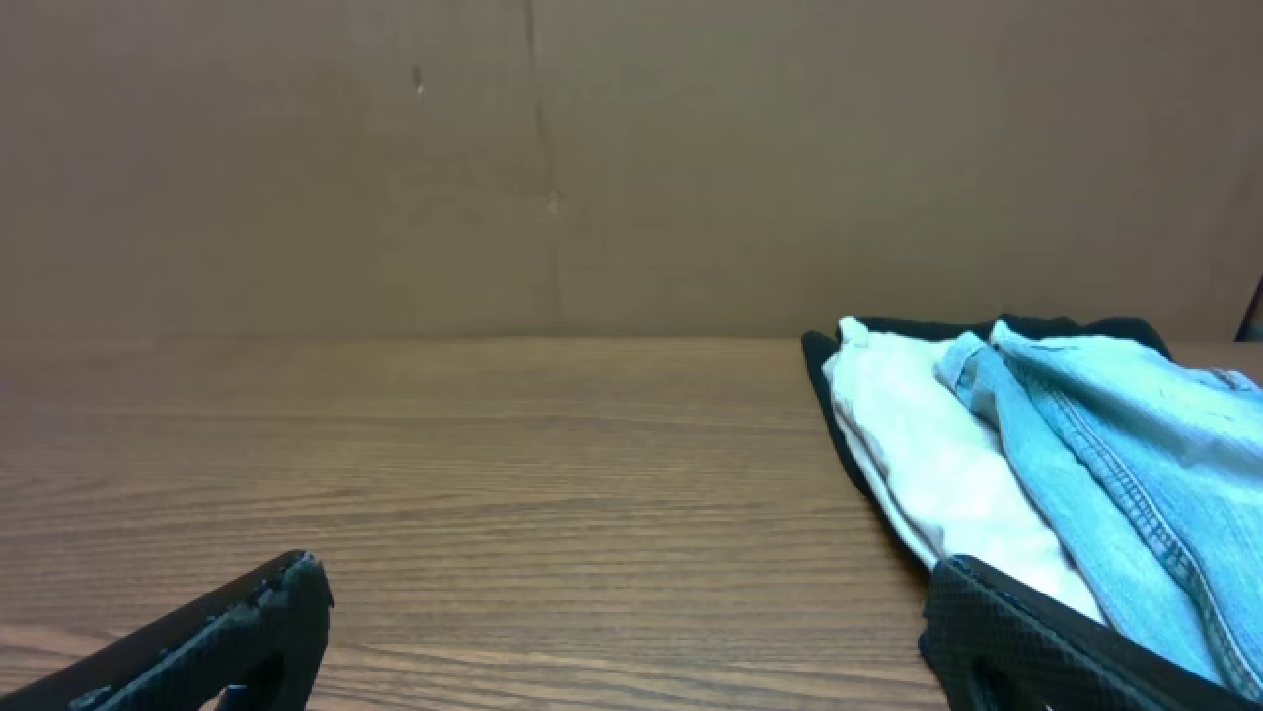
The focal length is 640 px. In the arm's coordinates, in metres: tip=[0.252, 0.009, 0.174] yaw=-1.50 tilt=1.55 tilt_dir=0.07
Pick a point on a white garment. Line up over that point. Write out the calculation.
White garment: at (928, 453)
Spot straight below the gripper: below the image
Gap right in the image: about 0.168 m
Gap up in the image: about 0.236 m
Image right, in the arm's axes = (cos(yaw), sin(yaw)) = (cos(-1.50), sin(-1.50)) = (0.071, -0.997)
Image up, in the arm's axes = (-sin(yaw), cos(yaw)) = (0.997, 0.071)
Move = gap right * image right + gap up * image up = 0.168 * (0.071, -0.997) + 0.236 * (0.997, 0.071) = (0.247, -0.151) m
Target = tip + move = (0.252, 0.009) + (0.247, -0.151) = (0.499, -0.142) m
Distance to move = sqrt(0.247^2 + (-0.151)^2) = 0.289 m
Lined up before moving (within 0.02 m)? 0.289 >= 0.02, so no
